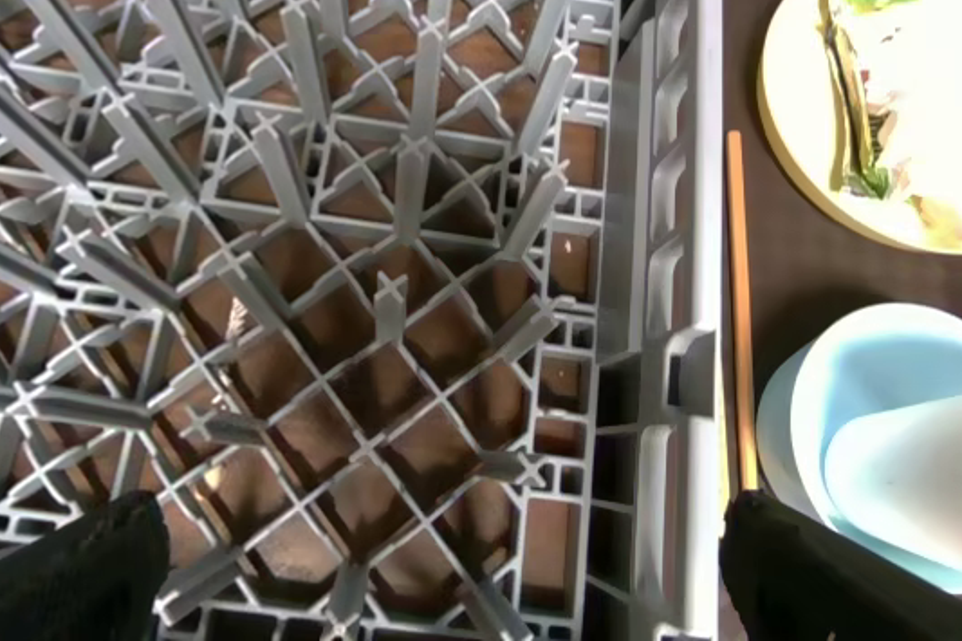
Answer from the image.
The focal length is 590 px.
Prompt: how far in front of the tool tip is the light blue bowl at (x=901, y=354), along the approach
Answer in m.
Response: 0.165

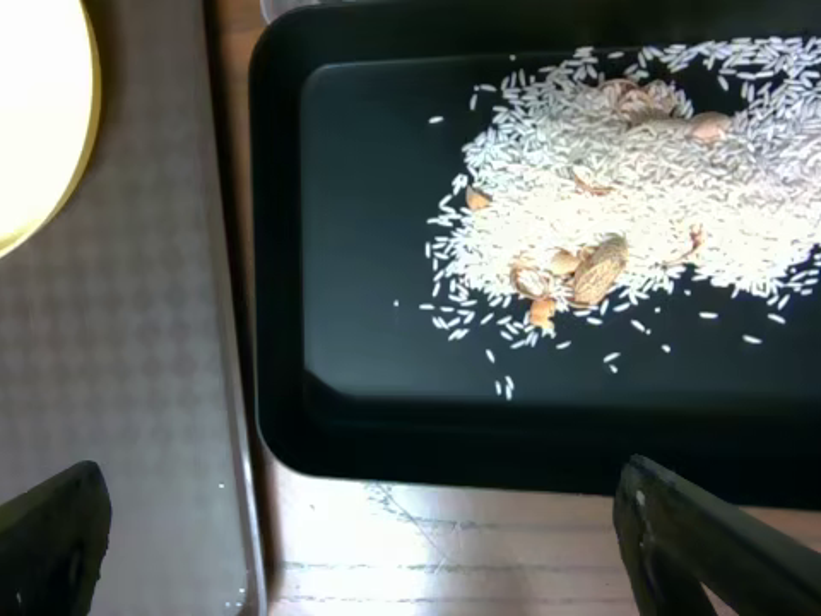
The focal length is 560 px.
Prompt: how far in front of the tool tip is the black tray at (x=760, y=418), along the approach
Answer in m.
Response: 0.122

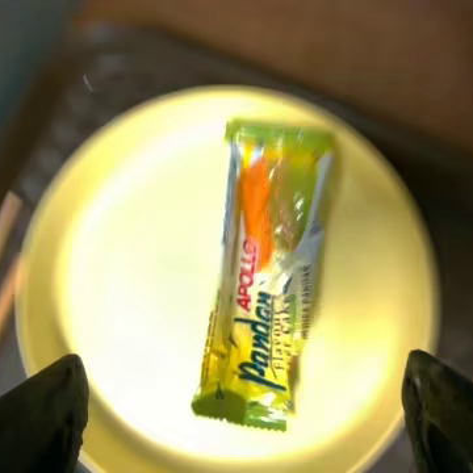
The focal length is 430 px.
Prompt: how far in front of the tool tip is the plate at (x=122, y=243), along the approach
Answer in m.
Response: 0.119

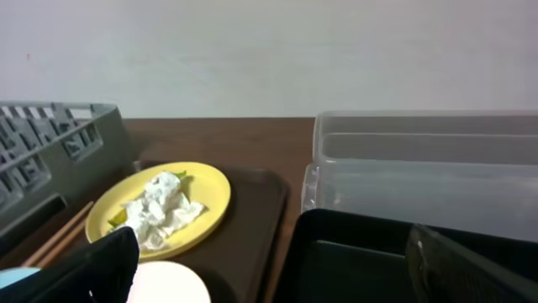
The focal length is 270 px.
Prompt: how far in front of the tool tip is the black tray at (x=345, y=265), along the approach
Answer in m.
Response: 0.136

